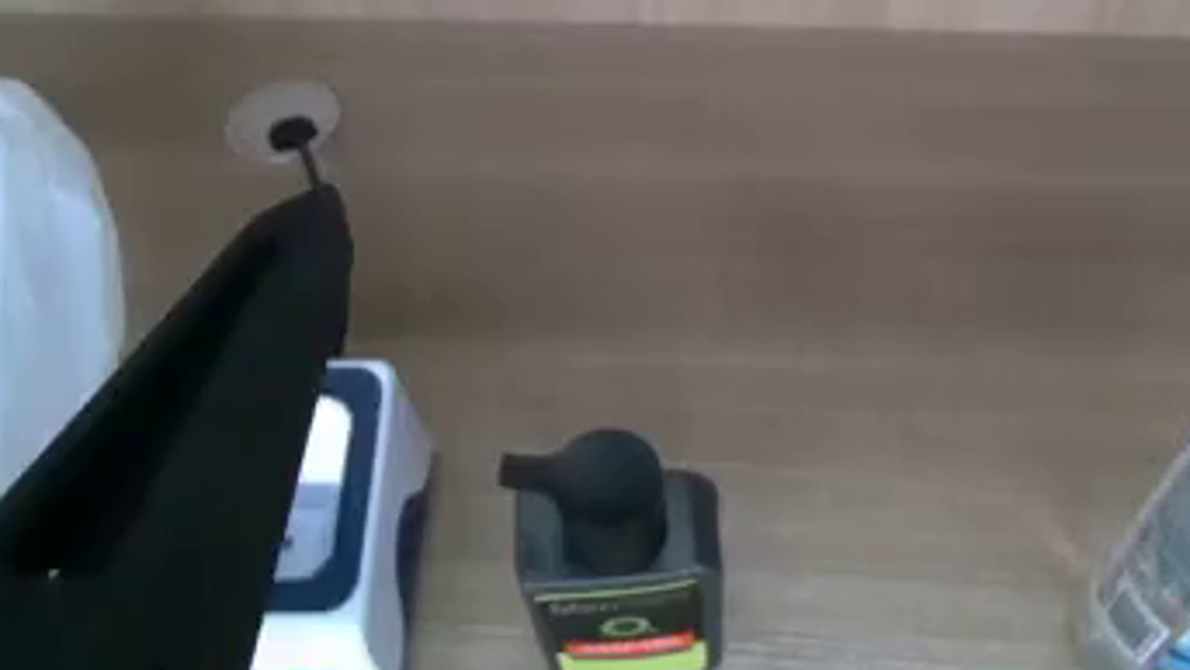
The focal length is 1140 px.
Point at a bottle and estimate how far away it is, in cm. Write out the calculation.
Location: (619, 553)
Opposite edges: (517, 562), (721, 548)
Size in pixels = sqrt((721 - 517)**2 + (562 - 548)**2) = 204 px
Real size ~ 6.2 cm
Distance from the camera = focal length * real size / size in pixels = 1140 * 6.2 / 204 = 34.6 cm
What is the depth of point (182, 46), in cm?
61.7
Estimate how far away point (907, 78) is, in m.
0.618
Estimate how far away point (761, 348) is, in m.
0.521
